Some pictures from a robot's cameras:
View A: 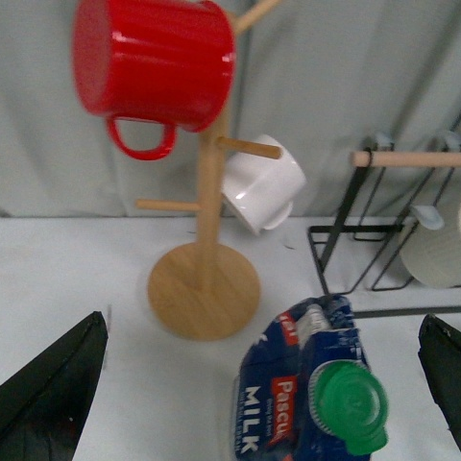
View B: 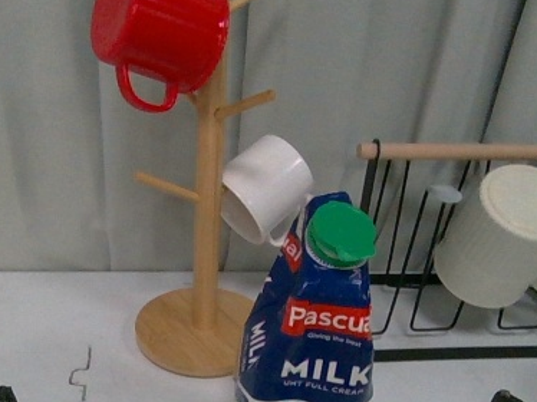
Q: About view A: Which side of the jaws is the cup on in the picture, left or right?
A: Left
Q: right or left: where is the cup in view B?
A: Left
